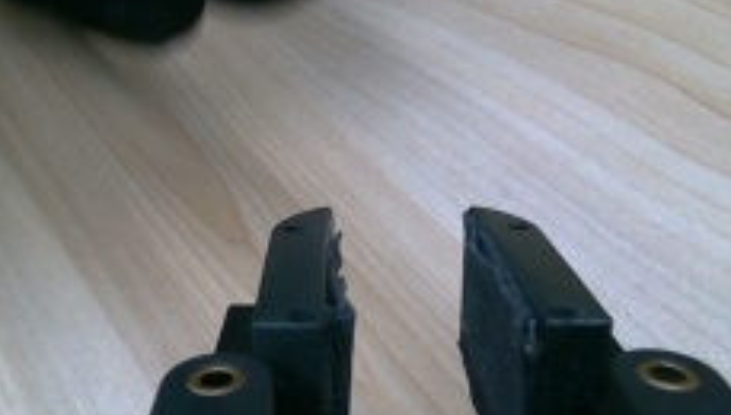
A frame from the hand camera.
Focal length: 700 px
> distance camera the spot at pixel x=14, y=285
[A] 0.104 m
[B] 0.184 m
B
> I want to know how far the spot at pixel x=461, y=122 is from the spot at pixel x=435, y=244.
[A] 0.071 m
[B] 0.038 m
B
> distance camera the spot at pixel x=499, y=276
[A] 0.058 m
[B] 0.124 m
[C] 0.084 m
C
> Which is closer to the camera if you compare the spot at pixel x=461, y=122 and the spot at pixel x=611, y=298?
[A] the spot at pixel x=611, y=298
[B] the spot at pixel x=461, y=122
A
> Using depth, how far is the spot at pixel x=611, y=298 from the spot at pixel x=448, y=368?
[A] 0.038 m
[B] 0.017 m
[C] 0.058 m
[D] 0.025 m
A
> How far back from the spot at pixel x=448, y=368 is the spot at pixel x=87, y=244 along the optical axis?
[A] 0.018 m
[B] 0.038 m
B
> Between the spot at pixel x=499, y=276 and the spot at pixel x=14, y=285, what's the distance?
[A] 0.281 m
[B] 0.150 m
B
